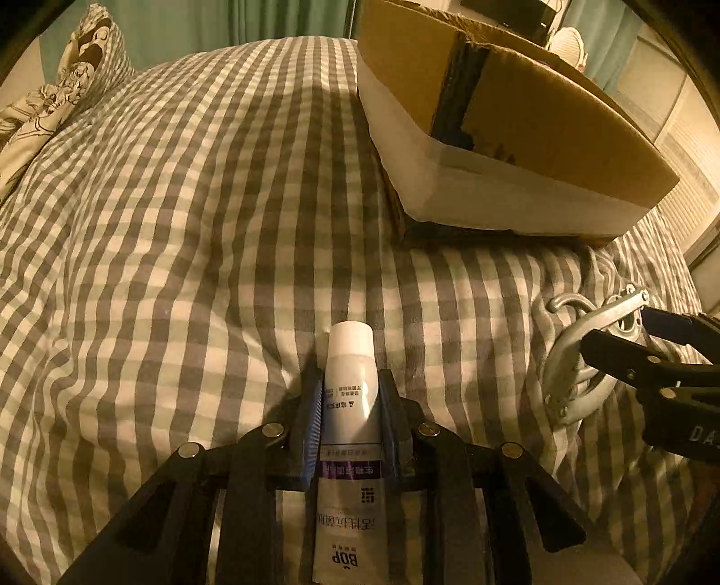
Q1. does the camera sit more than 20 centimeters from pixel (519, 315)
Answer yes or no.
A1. No

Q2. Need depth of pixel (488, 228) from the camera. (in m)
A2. 0.119

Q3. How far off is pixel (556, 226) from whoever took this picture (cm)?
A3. 11.7

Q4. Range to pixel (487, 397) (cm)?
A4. 11.1

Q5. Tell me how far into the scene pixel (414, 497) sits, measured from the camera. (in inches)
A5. 3.6

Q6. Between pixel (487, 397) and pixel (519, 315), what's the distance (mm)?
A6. 45

